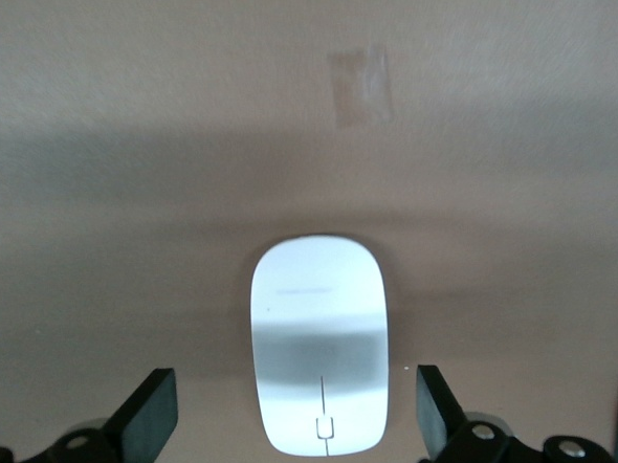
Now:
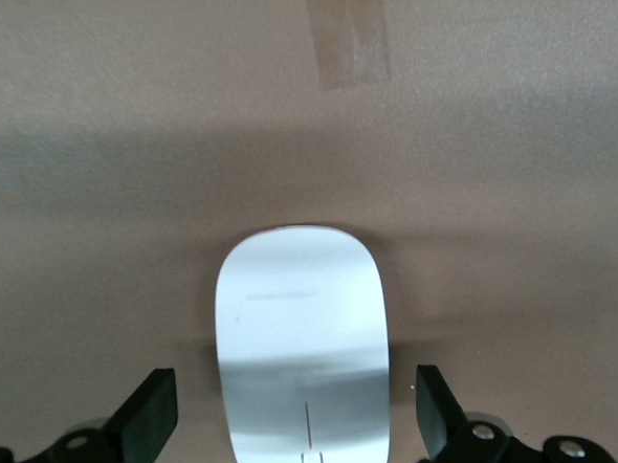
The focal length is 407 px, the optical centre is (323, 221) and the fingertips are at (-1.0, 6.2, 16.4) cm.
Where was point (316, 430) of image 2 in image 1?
[329, 389]
